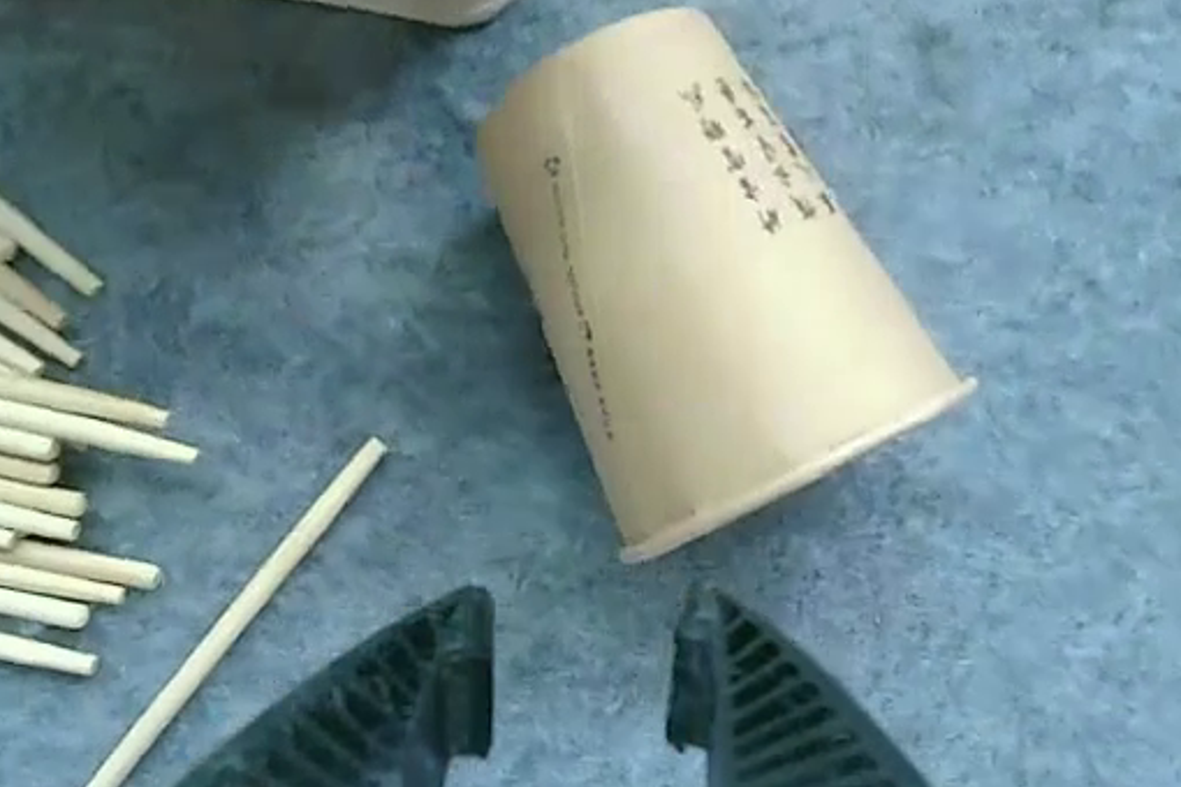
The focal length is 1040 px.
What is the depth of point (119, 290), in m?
0.238
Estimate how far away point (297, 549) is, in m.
0.234
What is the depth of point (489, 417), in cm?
23.9
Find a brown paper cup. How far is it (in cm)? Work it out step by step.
Pixel: (735, 346)
Opposite edges: (573, 48), (805, 485)
Size in the image = sqrt((805 - 573)^2 + (485 - 48)^2) = 495 px
Actual size ≈ 8.8 cm
Distance from the camera = focal length * actual size / size in the image = 1040 * 8.8 / 495 = 18.5 cm
